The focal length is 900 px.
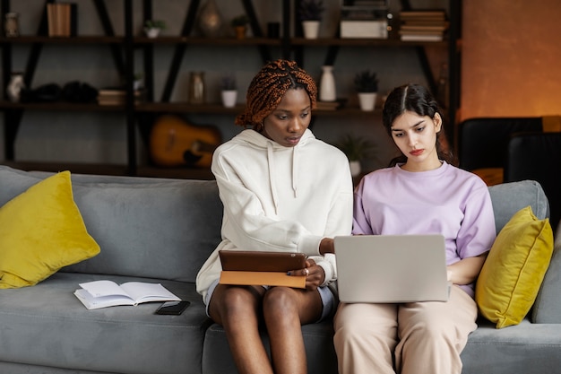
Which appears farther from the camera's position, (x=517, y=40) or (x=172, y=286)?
(x=517, y=40)

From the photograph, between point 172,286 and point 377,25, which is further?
point 377,25

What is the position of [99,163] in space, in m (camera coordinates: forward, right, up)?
(6.45, -1.30, 0.17)

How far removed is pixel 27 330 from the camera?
2.91m

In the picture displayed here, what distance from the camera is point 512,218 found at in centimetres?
282

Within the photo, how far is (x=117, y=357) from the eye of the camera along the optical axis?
2834 mm

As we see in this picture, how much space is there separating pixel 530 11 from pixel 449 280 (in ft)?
11.7

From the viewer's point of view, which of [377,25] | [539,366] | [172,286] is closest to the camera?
[539,366]

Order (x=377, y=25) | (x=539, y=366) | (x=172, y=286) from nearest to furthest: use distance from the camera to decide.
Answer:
(x=539, y=366) < (x=172, y=286) < (x=377, y=25)

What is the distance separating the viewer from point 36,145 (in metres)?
6.61

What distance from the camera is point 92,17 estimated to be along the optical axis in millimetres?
6305

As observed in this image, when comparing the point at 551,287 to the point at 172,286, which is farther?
the point at 172,286

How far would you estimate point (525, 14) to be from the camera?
5816 mm

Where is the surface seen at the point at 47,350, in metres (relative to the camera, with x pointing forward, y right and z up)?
(2.90, -0.75, -0.52)

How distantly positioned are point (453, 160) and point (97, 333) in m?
1.29

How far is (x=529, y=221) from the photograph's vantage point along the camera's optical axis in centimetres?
274

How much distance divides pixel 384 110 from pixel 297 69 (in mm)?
311

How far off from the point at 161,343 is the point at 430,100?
114cm

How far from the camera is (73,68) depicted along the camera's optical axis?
6.44 meters

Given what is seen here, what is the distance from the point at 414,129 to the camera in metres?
2.83

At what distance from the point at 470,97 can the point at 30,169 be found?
3066 mm

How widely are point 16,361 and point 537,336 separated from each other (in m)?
1.66

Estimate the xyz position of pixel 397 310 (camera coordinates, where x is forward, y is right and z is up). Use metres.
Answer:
(2.65, 0.34, -0.36)
